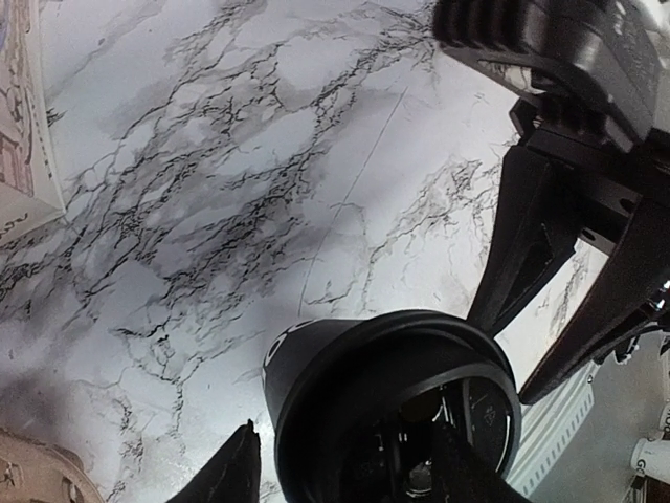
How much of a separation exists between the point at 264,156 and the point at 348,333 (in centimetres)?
14.4

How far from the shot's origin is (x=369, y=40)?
0.783 feet

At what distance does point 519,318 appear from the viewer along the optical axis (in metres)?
0.281

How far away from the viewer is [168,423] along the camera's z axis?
17.1 centimetres

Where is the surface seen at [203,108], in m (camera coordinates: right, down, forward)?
(-0.083, -0.091, 0.190)

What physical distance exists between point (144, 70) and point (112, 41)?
0.121 feet

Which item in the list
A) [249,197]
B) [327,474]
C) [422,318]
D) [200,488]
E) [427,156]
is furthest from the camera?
[427,156]

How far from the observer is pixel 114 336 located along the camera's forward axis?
164 mm

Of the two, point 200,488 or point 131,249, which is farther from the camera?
point 131,249

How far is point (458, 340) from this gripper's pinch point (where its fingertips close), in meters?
0.046

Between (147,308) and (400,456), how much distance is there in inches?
5.99

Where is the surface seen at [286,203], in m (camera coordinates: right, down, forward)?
(-0.033, -0.033, 0.207)

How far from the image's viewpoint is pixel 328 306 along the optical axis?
21.3cm

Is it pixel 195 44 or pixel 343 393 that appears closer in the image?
pixel 343 393

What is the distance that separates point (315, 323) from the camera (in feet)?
0.653

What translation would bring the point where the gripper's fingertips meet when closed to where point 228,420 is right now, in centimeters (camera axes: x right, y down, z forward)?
(-6.7, 4.1, 9.2)

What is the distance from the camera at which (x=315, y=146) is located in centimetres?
21.7

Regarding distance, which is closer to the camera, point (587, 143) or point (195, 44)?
point (587, 143)

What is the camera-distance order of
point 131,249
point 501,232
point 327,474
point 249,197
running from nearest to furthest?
1. point 327,474
2. point 501,232
3. point 131,249
4. point 249,197

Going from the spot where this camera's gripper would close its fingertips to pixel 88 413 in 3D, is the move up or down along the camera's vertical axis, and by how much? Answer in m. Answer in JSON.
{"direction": "down", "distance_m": 0.035}

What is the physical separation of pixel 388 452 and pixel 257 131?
0.186m

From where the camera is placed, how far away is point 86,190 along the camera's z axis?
0.161 metres

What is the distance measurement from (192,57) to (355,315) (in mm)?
197

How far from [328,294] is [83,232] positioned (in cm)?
15.0

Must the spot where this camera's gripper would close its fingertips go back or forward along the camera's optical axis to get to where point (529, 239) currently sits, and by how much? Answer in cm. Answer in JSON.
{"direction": "forward", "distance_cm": 2.7}

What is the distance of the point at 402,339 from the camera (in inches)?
3.85

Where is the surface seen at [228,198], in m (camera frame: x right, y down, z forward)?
(-0.065, -0.034, 0.194)
